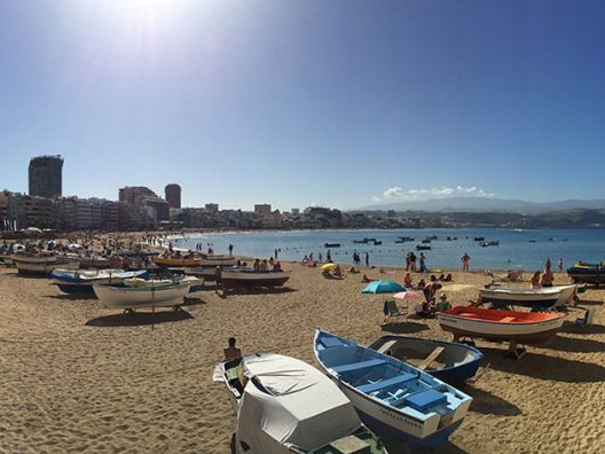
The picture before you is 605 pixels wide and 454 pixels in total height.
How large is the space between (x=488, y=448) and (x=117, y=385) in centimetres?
781

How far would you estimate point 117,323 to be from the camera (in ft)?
55.0

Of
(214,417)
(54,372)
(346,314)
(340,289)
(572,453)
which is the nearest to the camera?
(572,453)

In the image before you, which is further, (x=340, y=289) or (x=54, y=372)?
(x=340, y=289)

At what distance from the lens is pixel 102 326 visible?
16.3 meters

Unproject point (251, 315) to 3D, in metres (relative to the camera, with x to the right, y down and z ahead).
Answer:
(-2.11, 3.70, 18.09)

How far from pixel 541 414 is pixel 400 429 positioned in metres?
3.75

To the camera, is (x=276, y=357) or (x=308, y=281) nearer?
(x=276, y=357)

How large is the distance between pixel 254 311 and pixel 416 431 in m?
13.4

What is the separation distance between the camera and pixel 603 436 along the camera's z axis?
7.59m

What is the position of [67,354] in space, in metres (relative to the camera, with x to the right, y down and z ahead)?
(-6.66, 3.62, 12.35)

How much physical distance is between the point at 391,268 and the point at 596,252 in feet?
180

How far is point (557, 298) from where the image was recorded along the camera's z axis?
54.6 feet

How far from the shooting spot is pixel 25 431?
7730mm

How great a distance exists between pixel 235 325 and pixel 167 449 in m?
9.13

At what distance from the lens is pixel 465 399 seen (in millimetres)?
6781

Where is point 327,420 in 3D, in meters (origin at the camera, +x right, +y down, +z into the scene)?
(0.32, 2.53, 5.71)

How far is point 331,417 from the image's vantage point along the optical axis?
18.9ft

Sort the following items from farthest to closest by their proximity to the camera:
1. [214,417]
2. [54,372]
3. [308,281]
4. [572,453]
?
[308,281] → [54,372] → [214,417] → [572,453]

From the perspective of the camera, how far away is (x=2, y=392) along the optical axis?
9.48 meters

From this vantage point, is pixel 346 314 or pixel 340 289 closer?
pixel 346 314

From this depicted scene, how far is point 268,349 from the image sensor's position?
509 inches

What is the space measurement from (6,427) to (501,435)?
8844 millimetres
